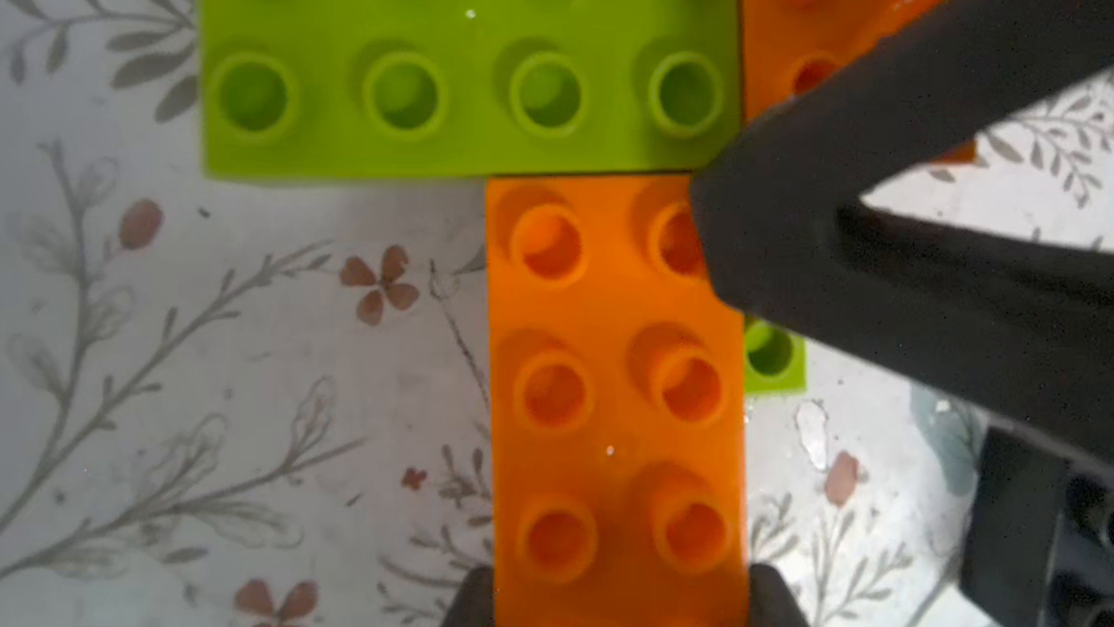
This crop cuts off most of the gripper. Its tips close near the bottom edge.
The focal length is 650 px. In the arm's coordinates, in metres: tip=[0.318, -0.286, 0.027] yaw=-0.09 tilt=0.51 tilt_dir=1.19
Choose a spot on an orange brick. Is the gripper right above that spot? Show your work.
Orange brick: pixel (615, 342)
Spot straight below the gripper: (632, 599)
Gap right in the image ≈ -0.004 m
Gap up in the image ≈ 0.037 m
Image right, in the arm's axes = (cos(yaw), sin(yaw)) = (cos(-0.09), sin(-0.09)) = (0.996, -0.090)
Image up, in the arm's axes = (-sin(yaw), cos(yaw)) = (0.090, 0.996)
Move = gap right × image right + gap up × image up = -0.004 × (0.996, -0.090) + 0.037 × (0.090, 0.996) = (-0.001, 0.037) m
Goal = tip + move = (0.318, -0.286) + (-0.001, 0.037) = (0.317, -0.249) m
Distance to move = √((-0.001)² + 0.037²) = 0.037 m
Lined up (within 0.02 m)? 0.037 ≥ 0.02, so no
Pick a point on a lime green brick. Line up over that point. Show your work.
Lime green brick: pixel (433, 32)
Spot straight below the gripper: (632, 599)
Gap right in the image ≈ -0.027 m
Gap up in the image ≈ 0.073 m
Image right, in the arm's axes = (cos(yaw), sin(yaw)) = (cos(-0.09), sin(-0.09)) = (0.996, -0.090)
Image up, in the arm's axes = (-sin(yaw), cos(yaw)) = (0.090, 0.996)
Move = gap right × image right + gap up × image up = -0.027 × (0.996, -0.090) + 0.073 × (0.090, 0.996) = (-0.020, 0.075) m
Goal = tip + move = (0.318, -0.286) + (-0.020, 0.075) = (0.298, -0.211) m
Distance to move = √((-0.020)² + 0.075²) = 0.078 m
Lined up before the move (within 0.02 m)? 0.078 ≥ 0.02, so no
